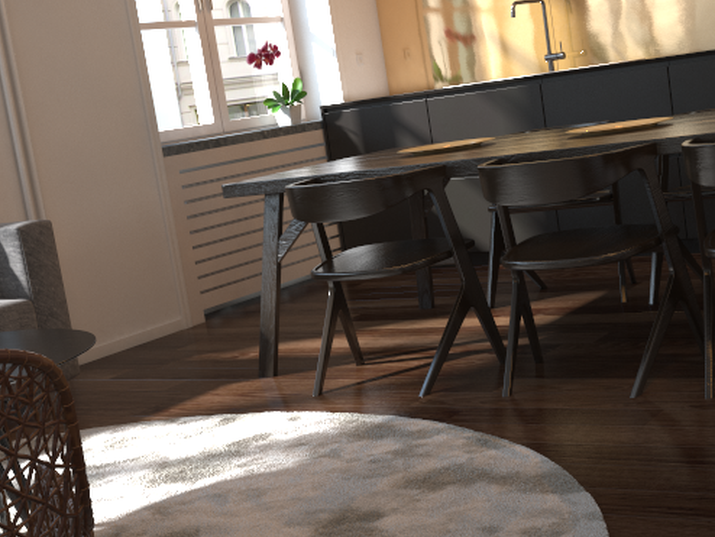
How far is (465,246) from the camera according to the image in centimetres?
397

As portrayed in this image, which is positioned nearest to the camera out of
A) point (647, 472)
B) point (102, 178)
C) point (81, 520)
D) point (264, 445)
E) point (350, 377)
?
point (81, 520)

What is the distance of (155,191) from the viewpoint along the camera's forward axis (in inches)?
224

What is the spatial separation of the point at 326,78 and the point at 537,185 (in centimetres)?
360

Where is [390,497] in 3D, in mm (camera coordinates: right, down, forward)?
(75, 521, 2906)

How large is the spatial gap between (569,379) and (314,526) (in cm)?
123

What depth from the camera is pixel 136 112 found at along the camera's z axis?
562cm

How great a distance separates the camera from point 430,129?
6328 mm

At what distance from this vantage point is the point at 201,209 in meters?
5.92

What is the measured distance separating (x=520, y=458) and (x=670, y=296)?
0.81 meters

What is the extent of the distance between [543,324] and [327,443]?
4.70ft

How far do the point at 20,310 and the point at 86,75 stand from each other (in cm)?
142

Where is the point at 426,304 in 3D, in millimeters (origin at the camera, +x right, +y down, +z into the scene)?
(288, 151, 5334)

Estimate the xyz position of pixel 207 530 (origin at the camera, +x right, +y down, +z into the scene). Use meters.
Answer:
(-0.33, 0.59, 2.87)

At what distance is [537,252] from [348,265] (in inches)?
26.0

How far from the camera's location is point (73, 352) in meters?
2.71

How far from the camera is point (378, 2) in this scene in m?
7.17

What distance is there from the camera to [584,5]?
6.48 meters

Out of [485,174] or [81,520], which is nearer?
[81,520]

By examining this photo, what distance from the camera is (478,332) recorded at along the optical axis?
4.68 metres

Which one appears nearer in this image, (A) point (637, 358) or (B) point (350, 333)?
(A) point (637, 358)

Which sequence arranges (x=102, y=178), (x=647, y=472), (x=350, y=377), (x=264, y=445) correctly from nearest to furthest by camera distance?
(x=647, y=472) → (x=264, y=445) → (x=350, y=377) → (x=102, y=178)
